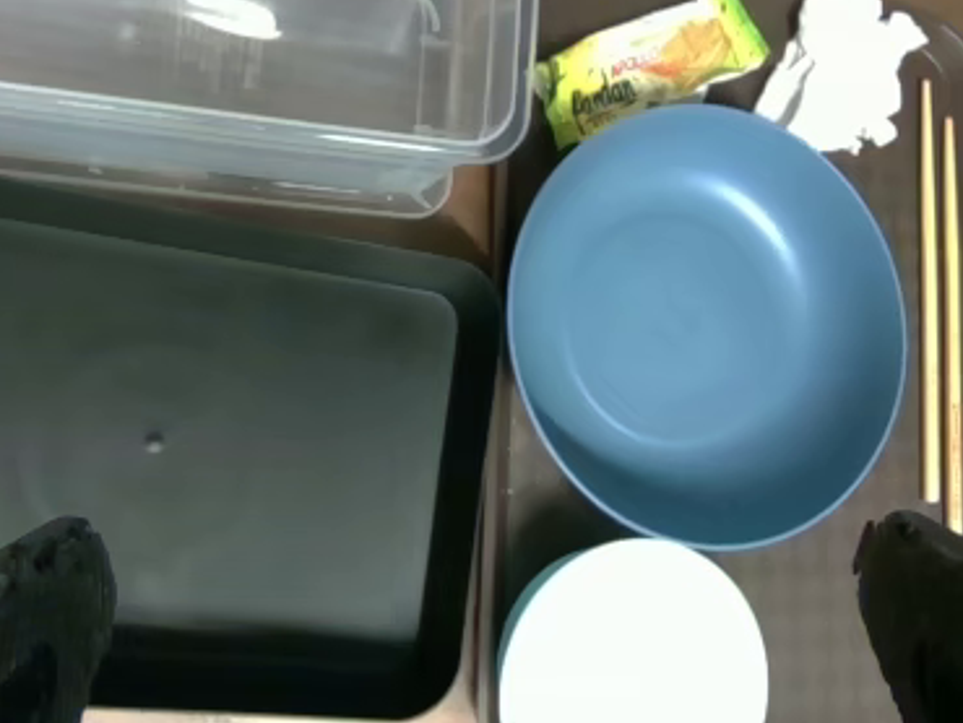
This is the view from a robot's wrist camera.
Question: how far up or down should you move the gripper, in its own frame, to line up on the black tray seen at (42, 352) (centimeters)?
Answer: 11.5 down

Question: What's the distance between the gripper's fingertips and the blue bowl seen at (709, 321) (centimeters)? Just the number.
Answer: 35.0

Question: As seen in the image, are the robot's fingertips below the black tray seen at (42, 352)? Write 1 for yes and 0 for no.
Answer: 1

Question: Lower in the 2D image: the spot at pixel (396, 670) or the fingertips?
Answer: the spot at pixel (396, 670)

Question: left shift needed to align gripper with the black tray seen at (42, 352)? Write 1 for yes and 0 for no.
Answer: 1

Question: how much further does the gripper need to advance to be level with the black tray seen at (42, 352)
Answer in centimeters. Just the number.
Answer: 22.4

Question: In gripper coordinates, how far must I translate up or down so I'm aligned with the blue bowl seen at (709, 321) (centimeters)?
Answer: 14.2 down

